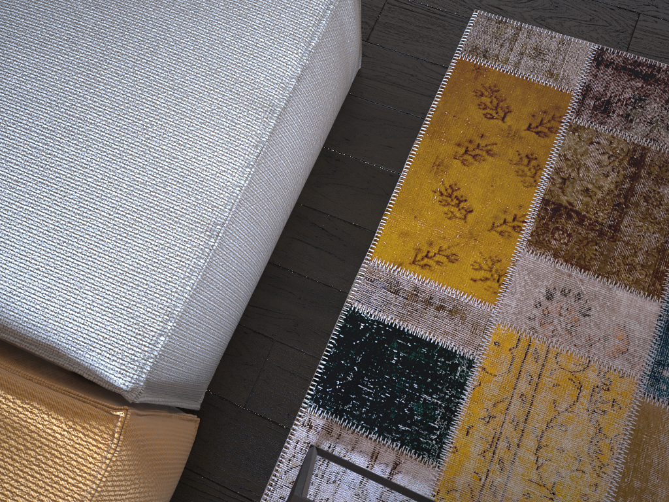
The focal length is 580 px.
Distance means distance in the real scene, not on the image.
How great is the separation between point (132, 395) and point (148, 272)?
186 mm

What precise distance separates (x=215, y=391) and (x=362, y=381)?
1.00ft

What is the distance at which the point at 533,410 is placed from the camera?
44.4 inches

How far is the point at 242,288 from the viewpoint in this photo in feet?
3.51

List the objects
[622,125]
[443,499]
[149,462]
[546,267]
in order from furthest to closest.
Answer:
[622,125], [546,267], [443,499], [149,462]

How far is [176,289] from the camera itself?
90 centimetres

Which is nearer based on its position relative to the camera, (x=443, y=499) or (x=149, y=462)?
(x=149, y=462)

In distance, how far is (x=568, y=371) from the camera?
1.15 metres

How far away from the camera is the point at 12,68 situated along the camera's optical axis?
3.21 ft

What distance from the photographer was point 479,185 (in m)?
1.28

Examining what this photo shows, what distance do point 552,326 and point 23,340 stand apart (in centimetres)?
96

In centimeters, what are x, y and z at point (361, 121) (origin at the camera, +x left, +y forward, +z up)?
(-6, 136, 31)

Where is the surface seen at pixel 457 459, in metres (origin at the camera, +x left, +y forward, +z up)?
(-0.24, 1.11, -0.39)

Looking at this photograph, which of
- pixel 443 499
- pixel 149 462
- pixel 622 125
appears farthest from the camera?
pixel 622 125

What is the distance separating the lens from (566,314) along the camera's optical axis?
118 centimetres

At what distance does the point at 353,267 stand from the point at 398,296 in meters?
0.12

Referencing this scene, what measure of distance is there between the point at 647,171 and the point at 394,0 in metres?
0.72

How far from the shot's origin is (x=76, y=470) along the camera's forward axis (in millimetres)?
814

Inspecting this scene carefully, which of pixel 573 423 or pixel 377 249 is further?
pixel 377 249

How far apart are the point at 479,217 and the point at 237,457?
71 centimetres

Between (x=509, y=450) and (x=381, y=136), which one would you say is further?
(x=381, y=136)

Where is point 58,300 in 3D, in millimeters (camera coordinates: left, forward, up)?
(426, 893, -70)

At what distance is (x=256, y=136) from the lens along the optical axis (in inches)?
38.2
